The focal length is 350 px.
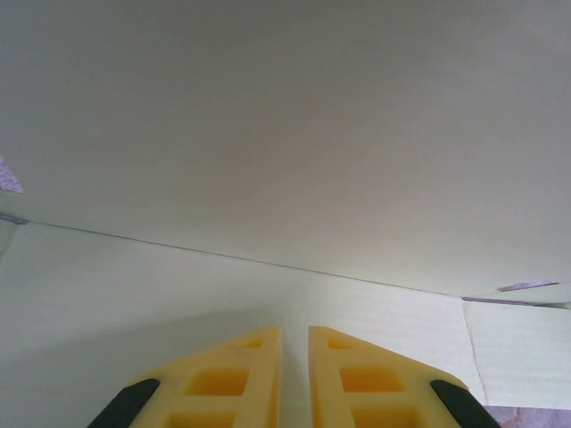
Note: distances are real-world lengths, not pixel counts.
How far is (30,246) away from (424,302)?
0.120 metres

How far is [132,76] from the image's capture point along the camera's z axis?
48mm

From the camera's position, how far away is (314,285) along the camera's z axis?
11.0 cm

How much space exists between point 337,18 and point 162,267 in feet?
0.255

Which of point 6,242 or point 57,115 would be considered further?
point 6,242

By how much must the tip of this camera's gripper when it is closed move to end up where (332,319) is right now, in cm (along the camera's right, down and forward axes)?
(1.2, -0.3, 1.4)

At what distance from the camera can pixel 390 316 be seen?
11.5cm

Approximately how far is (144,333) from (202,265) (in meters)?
0.023

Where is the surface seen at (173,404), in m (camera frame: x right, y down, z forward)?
(-0.019, 0.031, 0.057)

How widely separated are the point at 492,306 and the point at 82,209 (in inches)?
5.66

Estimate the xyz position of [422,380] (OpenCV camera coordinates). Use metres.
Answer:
(0.024, 0.030, 0.063)

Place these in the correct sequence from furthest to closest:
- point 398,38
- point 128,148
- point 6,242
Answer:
point 6,242, point 128,148, point 398,38

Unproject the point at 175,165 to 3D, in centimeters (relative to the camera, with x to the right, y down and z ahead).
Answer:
(-2.2, -0.9, 6.6)

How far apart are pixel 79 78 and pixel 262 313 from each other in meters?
0.074

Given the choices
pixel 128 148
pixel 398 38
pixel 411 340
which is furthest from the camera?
pixel 411 340

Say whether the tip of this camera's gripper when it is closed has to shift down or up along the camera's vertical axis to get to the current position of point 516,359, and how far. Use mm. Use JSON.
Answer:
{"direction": "down", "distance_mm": 19}

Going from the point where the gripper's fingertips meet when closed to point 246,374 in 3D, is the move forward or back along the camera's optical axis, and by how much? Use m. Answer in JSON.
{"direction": "back", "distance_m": 0.025}

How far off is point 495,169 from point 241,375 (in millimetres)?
62

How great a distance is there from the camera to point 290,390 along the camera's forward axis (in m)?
0.093

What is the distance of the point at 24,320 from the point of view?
7.9cm

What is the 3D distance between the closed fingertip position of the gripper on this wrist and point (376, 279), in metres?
0.038

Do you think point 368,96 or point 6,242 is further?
point 6,242

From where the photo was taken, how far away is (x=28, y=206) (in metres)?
0.081

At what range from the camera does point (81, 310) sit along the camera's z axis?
0.084 metres

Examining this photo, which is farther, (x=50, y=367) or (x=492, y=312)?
(x=492, y=312)

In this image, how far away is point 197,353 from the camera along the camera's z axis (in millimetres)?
73

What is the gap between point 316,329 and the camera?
3.38 inches
